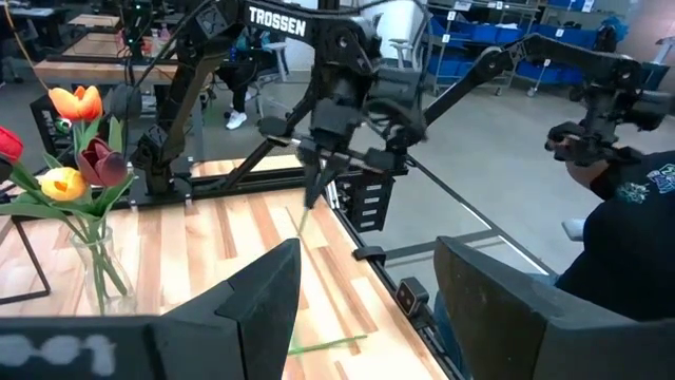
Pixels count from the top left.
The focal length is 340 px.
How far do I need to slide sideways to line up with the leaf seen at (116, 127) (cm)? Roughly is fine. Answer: 29 to the left
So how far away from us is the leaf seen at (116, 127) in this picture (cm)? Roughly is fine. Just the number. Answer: 42
